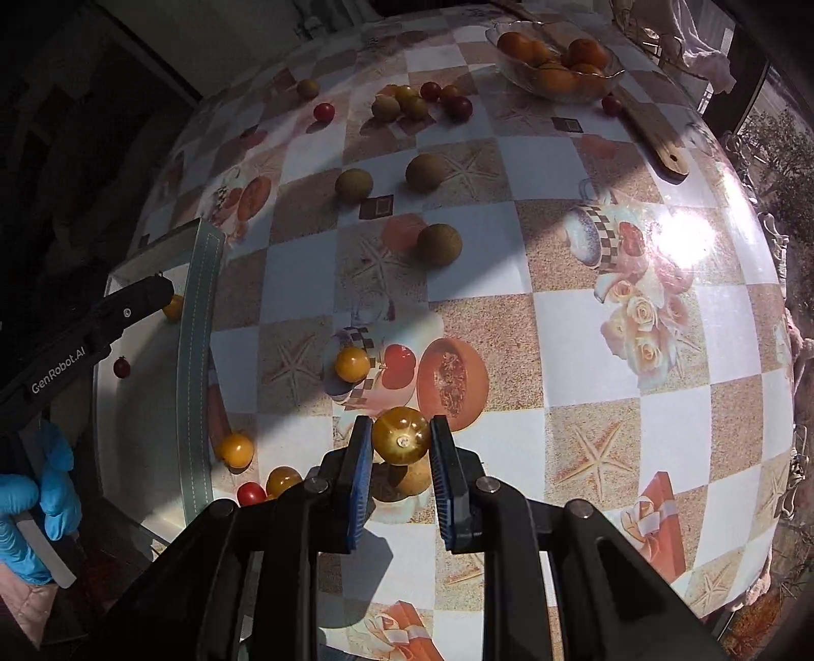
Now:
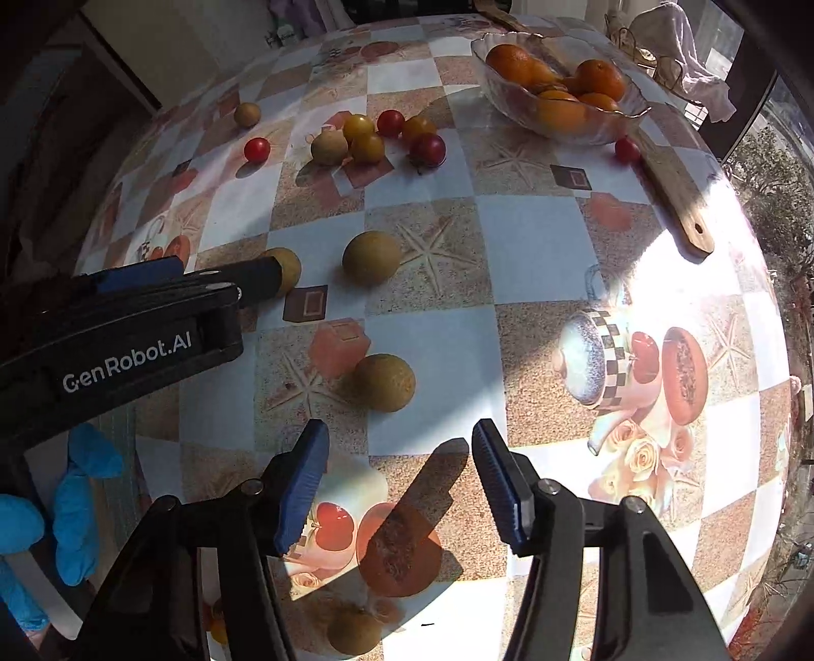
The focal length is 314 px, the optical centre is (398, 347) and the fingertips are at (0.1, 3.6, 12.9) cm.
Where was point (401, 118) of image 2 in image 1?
[438, 87]
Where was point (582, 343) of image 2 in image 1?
[580, 226]
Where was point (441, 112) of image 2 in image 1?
[467, 83]
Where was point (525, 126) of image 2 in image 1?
[530, 91]
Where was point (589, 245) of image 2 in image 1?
[582, 166]
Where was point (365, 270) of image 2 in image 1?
[421, 178]
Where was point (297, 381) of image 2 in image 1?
[372, 256]
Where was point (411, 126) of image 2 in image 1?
[446, 92]
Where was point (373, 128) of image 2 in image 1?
[417, 95]
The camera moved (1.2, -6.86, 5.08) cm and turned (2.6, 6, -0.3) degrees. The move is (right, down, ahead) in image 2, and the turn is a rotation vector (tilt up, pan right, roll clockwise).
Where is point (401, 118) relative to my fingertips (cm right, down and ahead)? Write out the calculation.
Match in image 1: (438, 87)
Lens distortion: too large to triangulate
Depth ≈ 16.4 cm
Right of the camera ≈ 0.2 cm
Down from the camera ≈ -14.9 cm
From the fingertips = (right, down, depth) - fingertips = (0.2, -14.9, 16.4) - (0.1, 3.6, 12.9) = (0.1, -18.5, 3.5) cm
Would closing now pinch that exact spot? no
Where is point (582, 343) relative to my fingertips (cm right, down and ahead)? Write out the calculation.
Match in image 1: (580, 226)
Lens distortion: too large to triangulate
Depth ≈ 13.1 cm
Right of the camera ≈ 8.8 cm
Down from the camera ≈ -0.1 cm
From the fingertips = (right, down, depth) - fingertips = (8.8, -0.1, 13.1) - (0.1, 3.6, 12.9) = (8.7, -3.7, 0.2) cm
Would closing now pinch that exact spot? no
